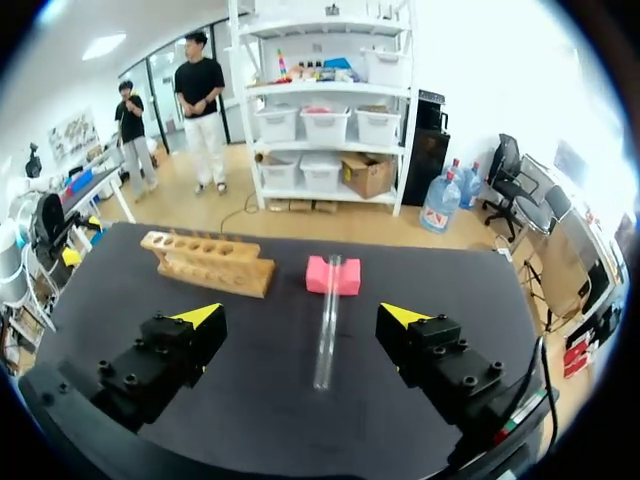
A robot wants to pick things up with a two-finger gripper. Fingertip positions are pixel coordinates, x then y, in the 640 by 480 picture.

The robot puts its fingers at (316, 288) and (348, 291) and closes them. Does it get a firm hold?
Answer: No

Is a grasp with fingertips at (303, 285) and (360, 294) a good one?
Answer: Yes

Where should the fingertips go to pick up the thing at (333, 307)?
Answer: [[303, 287], [361, 291]]

